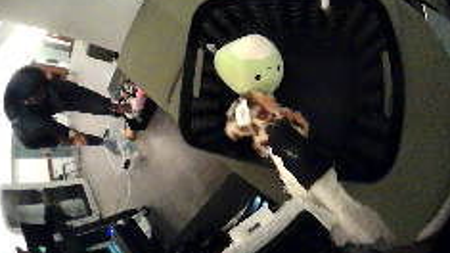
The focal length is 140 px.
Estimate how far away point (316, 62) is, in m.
0.26
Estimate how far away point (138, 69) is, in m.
0.63
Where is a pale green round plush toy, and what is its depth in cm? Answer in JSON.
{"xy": [247, 62], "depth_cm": 22.9}
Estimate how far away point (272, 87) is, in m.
0.24
